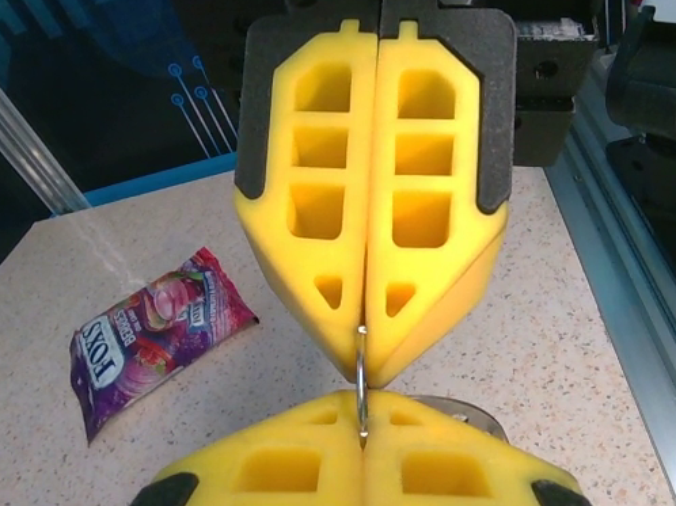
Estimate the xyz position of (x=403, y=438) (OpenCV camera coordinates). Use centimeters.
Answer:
(0.9, 2.6, 7.5)

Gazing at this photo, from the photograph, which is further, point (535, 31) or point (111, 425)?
point (111, 425)

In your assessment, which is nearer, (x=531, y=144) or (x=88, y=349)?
(x=531, y=144)

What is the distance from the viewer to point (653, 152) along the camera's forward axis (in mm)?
360

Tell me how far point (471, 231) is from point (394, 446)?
1.53 inches

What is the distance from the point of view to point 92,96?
73.0 cm

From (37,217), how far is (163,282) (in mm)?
416

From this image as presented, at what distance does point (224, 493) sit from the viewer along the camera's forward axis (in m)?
0.06

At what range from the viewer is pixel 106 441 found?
1.402 ft

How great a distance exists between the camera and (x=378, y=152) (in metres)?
0.10

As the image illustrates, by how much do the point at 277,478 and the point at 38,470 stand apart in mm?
444

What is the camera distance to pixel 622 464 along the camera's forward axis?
0.28 m

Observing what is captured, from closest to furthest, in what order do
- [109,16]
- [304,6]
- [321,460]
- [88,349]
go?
[321,460]
[304,6]
[88,349]
[109,16]

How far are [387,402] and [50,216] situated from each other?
0.87 meters

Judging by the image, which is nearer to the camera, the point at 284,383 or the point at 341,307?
the point at 341,307

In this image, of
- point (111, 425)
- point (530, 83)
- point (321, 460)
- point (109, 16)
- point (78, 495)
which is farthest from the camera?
point (109, 16)

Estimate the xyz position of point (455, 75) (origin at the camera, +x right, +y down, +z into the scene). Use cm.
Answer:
(2.2, -3.3, 9.6)

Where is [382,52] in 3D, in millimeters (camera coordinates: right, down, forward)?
(8, -38, 99)

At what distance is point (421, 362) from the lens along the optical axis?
14.86 inches

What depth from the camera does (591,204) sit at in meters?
0.44

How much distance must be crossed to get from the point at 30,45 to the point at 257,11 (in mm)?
714

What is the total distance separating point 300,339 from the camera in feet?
1.43

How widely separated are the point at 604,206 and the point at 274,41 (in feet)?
1.31
